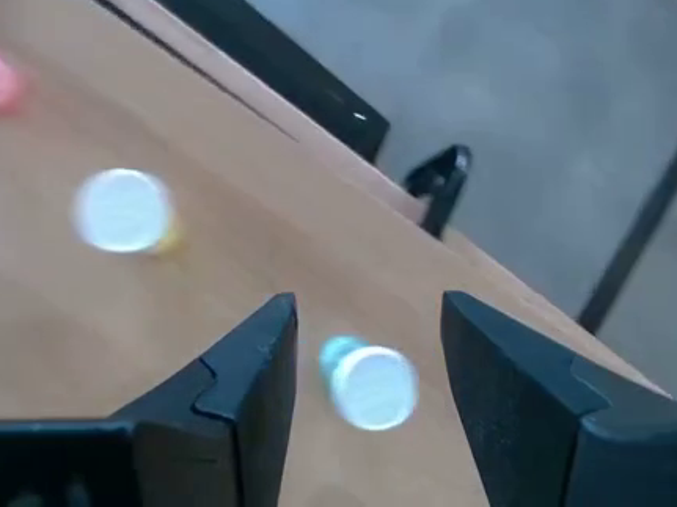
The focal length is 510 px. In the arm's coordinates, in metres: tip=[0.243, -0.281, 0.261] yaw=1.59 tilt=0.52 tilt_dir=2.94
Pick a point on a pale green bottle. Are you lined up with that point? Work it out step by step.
Pale green bottle: at (369, 385)
Going straight down, the gripper lands at: (319, 306)
Gap right in the picture ≈ 0.010 m
Gap up in the picture ≈ -0.025 m
Picture right, in the arm's axes = (cos(yaw), sin(yaw)) = (cos(1.59), sin(1.59)) = (-0.019, 1.000)
Picture up, in the arm's axes = (-sin(yaw), cos(yaw)) = (-1.000, -0.019)
Move = gap right × picture right + gap up × picture up = 0.010 × (-0.019, 1.000) + (-0.025) × (-1.000, -0.019) = (0.025, 0.010) m
Target = tip + move = (0.243, -0.281) + (0.025, 0.010) = (0.268, -0.271) m
Distance to move = √(0.025² + 0.010²) = 0.027 m
Lined up (within 0.02 m)? 0.027 ≥ 0.02, so no
